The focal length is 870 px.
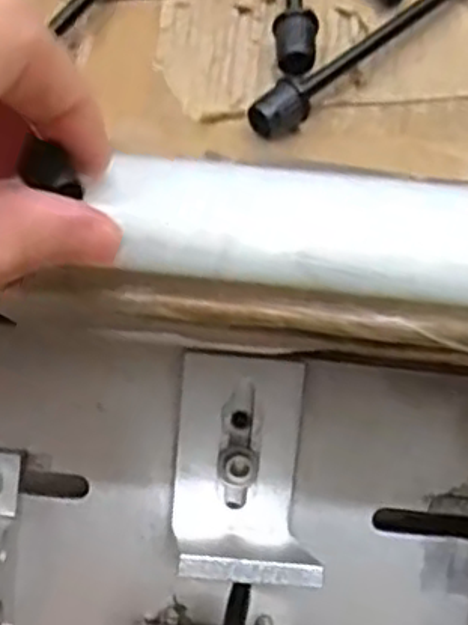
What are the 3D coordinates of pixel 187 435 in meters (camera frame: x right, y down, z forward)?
(-0.015, 0.039, 0.268)

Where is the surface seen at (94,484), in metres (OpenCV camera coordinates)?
(-0.045, 0.055, 0.268)

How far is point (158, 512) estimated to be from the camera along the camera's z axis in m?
0.270

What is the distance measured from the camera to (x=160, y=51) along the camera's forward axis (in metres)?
0.223

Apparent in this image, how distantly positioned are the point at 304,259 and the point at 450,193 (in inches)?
1.39

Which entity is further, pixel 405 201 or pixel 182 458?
pixel 182 458

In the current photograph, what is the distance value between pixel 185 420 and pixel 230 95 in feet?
0.327

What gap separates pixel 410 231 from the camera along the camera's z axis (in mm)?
192

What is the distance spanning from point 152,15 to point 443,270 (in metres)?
0.098

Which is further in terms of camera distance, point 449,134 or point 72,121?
point 449,134

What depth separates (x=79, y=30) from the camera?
0.222 metres

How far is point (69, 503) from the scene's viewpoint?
26.6 centimetres

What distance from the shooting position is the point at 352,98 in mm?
221

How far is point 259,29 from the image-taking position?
8.98 inches

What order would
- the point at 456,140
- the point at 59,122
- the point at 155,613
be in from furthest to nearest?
the point at 155,613 → the point at 456,140 → the point at 59,122

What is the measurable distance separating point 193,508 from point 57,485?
4.3 cm

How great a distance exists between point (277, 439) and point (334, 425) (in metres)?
0.020

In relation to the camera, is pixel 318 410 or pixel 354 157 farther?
pixel 318 410

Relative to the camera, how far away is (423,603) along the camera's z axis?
0.903 ft

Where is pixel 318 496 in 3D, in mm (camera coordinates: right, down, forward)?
(27, 59, 273)

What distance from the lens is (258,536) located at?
0.264 meters

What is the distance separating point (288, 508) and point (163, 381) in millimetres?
56

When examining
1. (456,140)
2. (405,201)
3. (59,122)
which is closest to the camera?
(59,122)
